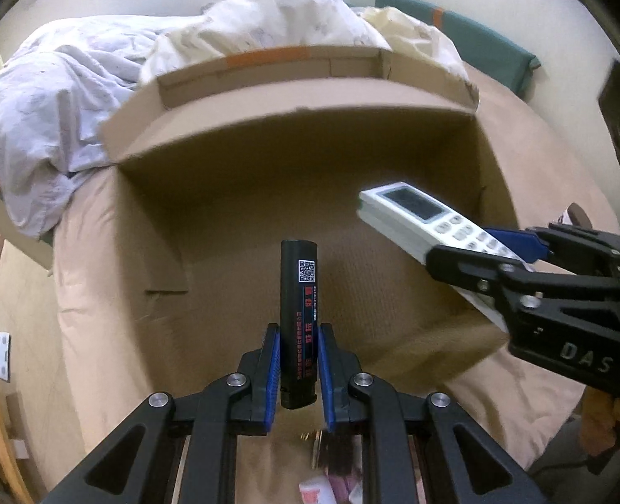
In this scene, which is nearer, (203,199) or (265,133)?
(265,133)

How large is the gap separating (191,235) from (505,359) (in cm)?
36.2

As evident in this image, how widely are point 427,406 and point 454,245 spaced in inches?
3.29

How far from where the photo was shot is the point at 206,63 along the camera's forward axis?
220mm

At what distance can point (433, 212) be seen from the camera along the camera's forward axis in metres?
0.138

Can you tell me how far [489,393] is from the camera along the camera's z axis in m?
0.188

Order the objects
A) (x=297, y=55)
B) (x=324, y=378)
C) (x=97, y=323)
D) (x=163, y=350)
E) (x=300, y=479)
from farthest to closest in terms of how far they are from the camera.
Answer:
(x=297, y=55)
(x=97, y=323)
(x=300, y=479)
(x=163, y=350)
(x=324, y=378)

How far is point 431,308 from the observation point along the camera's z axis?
23.6 centimetres

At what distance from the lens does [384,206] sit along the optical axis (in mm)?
146

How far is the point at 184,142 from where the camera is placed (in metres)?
0.129

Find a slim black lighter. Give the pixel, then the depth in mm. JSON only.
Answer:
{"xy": [298, 313], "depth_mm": 107}

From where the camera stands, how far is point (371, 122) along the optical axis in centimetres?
16.0

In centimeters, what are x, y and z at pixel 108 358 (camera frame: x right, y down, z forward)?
(-21.7, 11.3, 19.6)

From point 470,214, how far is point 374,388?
0.210 m

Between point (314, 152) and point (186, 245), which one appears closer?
point (314, 152)

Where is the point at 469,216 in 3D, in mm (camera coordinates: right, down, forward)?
(155, -35, 213)

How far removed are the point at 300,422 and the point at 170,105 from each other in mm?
361

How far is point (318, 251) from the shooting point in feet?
0.766
